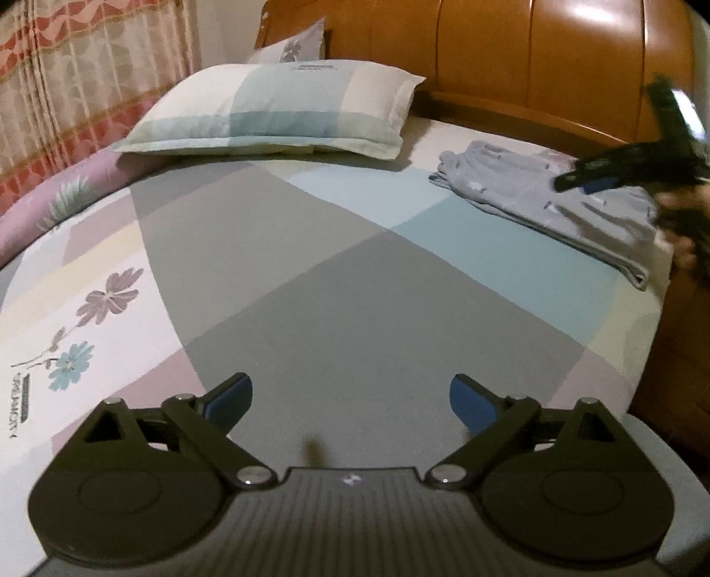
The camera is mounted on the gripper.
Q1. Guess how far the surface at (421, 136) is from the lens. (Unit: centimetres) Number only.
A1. 62.8

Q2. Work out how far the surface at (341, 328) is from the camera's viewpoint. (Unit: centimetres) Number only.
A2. 25.4

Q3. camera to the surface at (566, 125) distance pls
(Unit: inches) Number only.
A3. 19.5

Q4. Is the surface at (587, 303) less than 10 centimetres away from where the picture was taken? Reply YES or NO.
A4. NO

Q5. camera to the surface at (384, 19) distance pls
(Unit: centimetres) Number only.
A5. 71.7

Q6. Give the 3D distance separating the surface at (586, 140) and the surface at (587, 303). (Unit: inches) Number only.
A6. 18.5

